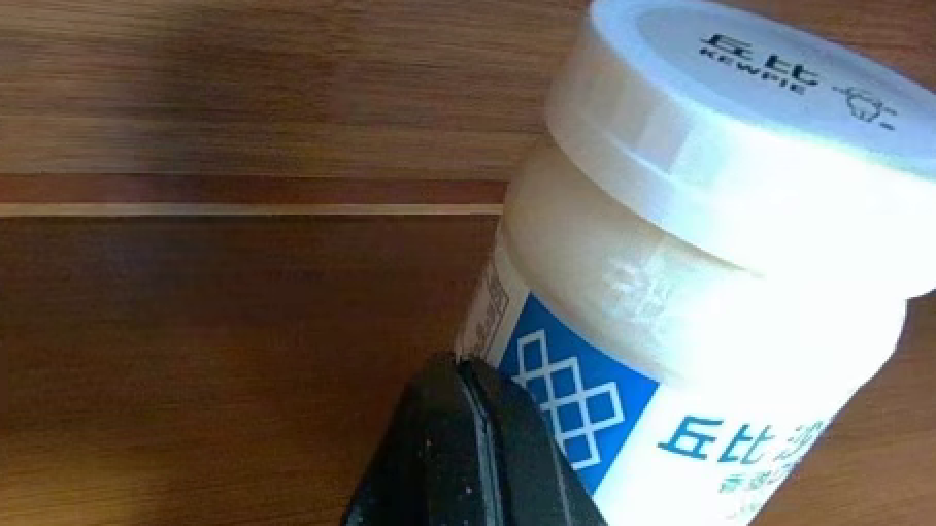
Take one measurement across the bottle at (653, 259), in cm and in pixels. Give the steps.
Actual size: about 5.1 cm
Edges: (523, 164), (846, 400)
Apparent size = sqrt((846 - 523)^2 + (400 - 164)^2) = 400 px
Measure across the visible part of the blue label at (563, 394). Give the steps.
Actual size: about 1.8 cm
Edges: (505, 353), (625, 438)
Apparent size = sqrt((625 - 505)^2 + (438 - 353)^2) = 147 px
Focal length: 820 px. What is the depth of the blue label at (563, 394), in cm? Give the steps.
Depth = focal length * actual size / apparent size = 820 * 1.8 / 147 = 10.0 cm
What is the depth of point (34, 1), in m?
0.18
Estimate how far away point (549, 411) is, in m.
0.10
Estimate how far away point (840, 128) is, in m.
0.09
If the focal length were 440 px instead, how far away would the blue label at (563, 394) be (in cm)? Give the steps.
Depth = focal length * actual size / apparent size = 440 * 1.8 / 147 = 5.4 cm
